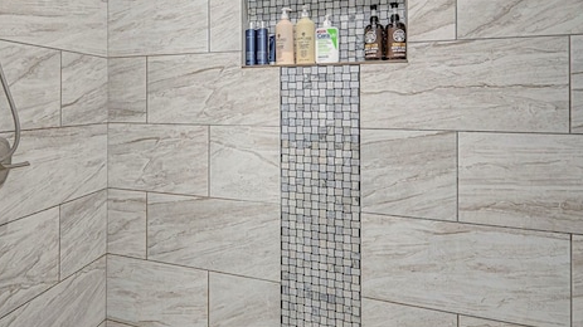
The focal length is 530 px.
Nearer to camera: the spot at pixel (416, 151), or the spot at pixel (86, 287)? The spot at pixel (416, 151).
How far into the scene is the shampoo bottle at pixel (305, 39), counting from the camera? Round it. Approximately 2.0 meters.
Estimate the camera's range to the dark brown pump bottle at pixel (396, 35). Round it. Approximately 1.8 meters.
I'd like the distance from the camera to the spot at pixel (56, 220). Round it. Approximately 1.9 meters.
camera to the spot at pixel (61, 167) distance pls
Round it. Approximately 2.0 meters.
